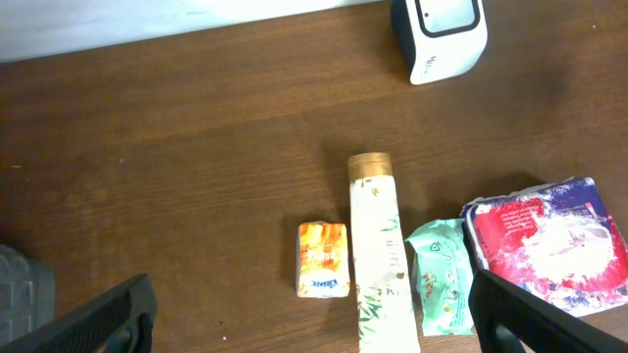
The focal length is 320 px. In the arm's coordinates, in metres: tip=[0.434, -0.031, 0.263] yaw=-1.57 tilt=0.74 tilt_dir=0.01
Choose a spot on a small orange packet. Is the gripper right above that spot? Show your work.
Small orange packet: pixel (324, 279)
Where the gripper would land: (314, 277)
Gap right in the image ~ 0.011 m
Gap up in the image ~ -0.003 m
Image right, in the arm's axes = (cos(yaw), sin(yaw)) = (cos(-1.57), sin(-1.57)) = (0.001, -1.000)
Image up, in the arm's axes = (-sin(yaw), cos(yaw)) = (1.000, 0.001)
Move = gap right * image right + gap up * image up = 0.011 * (0.001, -1.000) + (-0.003) * (1.000, 0.001) = (-0.003, -0.011) m
Goal = tip + move = (0.434, -0.031) + (-0.003, -0.011) = (0.431, -0.042) m
Distance to move = sqrt((-0.003)**2 + (-0.011)**2) = 0.011 m
Lined up (within 0.02 m)? 0.011 < 0.02, so yes
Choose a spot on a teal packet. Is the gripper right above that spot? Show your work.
Teal packet: pixel (442, 269)
Where the gripper would land: (314, 277)
Gap right in the image ~ 0.127 m
Gap up in the image ~ 0.009 m
Image right, in the arm's axes = (cos(yaw), sin(yaw)) = (cos(-1.57), sin(-1.57)) = (0.001, -1.000)
Image up, in the arm's axes = (-sin(yaw), cos(yaw)) = (1.000, 0.001)
Move = gap right * image right + gap up * image up = 0.127 * (0.001, -1.000) + 0.009 * (1.000, 0.001) = (0.009, -0.127) m
Goal = tip + move = (0.434, -0.031) + (0.009, -0.127) = (0.443, -0.158) m
Distance to move = sqrt(0.009**2 + (-0.127)**2) = 0.127 m
Lined up (within 0.02 m)? 0.127 >= 0.02, so no
